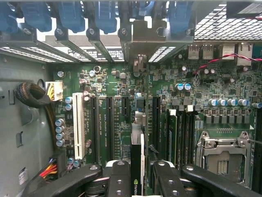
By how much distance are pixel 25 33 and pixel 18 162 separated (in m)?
0.13

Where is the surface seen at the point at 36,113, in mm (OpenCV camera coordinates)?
(-106, 14, 179)

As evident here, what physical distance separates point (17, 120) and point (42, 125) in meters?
0.05

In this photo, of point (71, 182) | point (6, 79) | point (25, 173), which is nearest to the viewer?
point (71, 182)

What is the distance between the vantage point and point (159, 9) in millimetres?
92

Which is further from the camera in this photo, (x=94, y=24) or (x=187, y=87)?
(x=187, y=87)

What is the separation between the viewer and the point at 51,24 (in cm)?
9.8

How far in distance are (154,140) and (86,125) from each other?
3.68 inches

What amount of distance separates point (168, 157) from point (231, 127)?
0.10m

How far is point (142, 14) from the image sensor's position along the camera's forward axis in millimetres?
95

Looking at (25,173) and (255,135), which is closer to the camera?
(25,173)

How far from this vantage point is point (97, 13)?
0.09 metres

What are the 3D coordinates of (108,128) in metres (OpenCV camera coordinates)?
(-0.030, 0.038, 0.218)

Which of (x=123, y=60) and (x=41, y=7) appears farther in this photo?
(x=123, y=60)

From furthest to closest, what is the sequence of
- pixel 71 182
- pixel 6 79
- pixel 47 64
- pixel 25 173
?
1. pixel 47 64
2. pixel 25 173
3. pixel 6 79
4. pixel 71 182

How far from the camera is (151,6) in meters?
0.09

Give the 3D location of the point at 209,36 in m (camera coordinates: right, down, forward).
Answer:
(0.079, -0.065, 0.161)

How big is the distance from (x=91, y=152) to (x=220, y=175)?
183mm

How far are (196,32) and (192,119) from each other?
4.42 inches

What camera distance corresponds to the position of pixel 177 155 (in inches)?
8.65

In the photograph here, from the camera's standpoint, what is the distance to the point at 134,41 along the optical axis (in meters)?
0.10

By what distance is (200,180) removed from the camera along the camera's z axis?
8.8cm

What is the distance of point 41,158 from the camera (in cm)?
19.7
